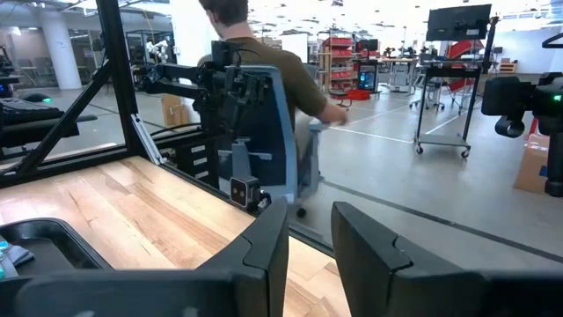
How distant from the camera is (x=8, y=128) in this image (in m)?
0.76

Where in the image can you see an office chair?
(263, 97)

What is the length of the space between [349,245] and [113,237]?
0.42 meters

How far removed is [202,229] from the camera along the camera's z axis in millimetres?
419

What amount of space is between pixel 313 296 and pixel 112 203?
0.39m

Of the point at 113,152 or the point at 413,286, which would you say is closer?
the point at 413,286

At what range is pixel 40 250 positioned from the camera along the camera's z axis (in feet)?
1.22

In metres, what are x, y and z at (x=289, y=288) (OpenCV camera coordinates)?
(0.007, 0.141, 0.315)

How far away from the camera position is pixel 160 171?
2.041 ft

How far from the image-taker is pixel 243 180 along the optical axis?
1.481ft

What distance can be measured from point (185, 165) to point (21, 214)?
1.295ft

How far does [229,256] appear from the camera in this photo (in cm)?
6.3

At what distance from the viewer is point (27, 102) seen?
0.94 m

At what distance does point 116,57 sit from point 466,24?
2.94 m

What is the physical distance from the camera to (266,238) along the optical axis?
0.07m

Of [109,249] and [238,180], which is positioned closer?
[109,249]

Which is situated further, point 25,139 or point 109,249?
point 25,139

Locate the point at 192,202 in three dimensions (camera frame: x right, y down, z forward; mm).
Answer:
(-160, 72, 495)
